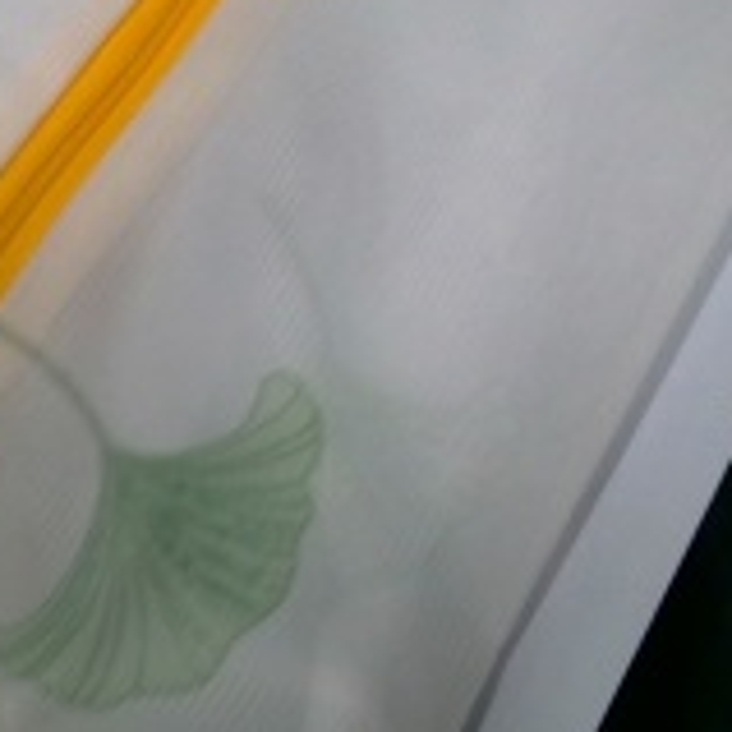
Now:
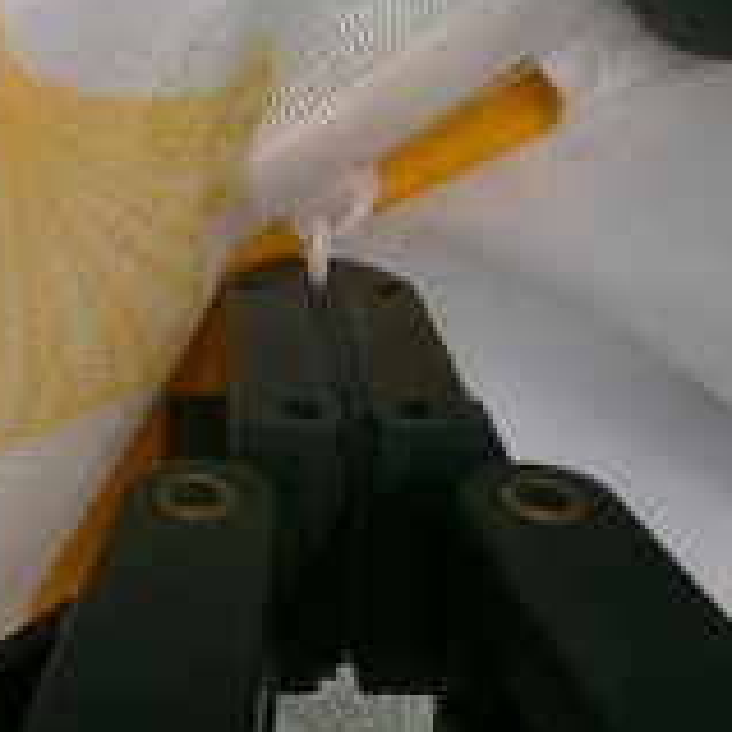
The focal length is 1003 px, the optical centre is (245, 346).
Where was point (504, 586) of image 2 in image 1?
on the gripper
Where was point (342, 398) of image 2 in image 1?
on the gripper
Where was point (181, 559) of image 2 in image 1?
on the gripper
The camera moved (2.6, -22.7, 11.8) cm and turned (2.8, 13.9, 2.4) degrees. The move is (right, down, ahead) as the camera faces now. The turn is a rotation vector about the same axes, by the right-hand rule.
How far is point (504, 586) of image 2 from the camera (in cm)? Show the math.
Same point in image 1: it moves with the camera, so can't triangulate
Depth ≈ 5.6 cm
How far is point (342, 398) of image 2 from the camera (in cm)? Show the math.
Same point in image 1: it moves with the camera, so can't triangulate
Depth ≈ 7.4 cm
